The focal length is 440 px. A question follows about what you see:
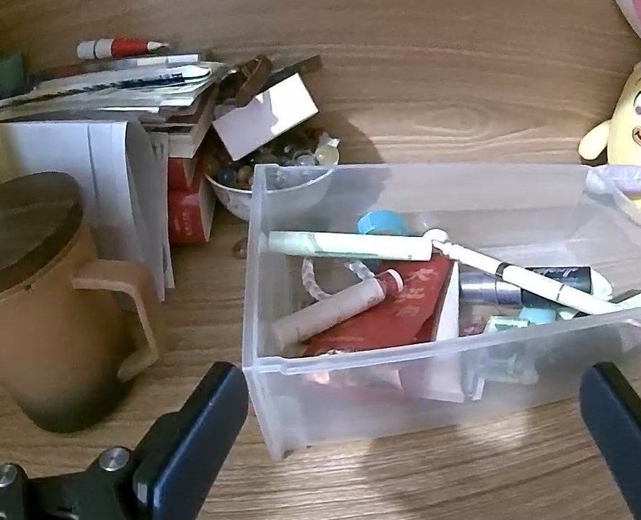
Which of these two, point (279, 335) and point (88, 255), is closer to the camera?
point (88, 255)

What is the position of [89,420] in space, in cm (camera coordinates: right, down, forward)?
(-13.2, 8.6, 21.1)

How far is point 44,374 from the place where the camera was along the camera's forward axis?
0.18 metres

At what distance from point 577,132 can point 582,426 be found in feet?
1.13

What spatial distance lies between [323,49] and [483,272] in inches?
9.01

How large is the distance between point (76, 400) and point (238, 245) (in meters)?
0.18

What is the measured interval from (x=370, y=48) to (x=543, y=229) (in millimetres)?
214

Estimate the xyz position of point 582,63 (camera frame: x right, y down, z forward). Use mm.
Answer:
(259, -205, 365)

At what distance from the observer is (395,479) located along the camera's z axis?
0.20 metres

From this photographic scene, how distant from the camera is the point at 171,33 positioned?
0.32m

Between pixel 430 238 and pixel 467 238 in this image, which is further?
pixel 467 238

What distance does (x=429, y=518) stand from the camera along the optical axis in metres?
0.18

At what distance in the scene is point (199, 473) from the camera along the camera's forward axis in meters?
0.09

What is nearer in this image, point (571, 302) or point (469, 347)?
point (469, 347)

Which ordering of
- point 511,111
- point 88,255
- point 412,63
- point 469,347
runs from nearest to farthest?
point 469,347 → point 88,255 → point 412,63 → point 511,111

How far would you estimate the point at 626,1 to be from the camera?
0.30 m

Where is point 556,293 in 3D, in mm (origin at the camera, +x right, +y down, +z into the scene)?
(133, 20, 227)

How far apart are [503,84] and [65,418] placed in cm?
44.0

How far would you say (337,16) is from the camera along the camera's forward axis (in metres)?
0.33

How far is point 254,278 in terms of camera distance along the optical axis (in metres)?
0.20

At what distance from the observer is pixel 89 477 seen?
72mm

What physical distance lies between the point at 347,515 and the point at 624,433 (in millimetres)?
146

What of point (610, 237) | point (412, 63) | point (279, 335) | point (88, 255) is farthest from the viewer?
point (412, 63)
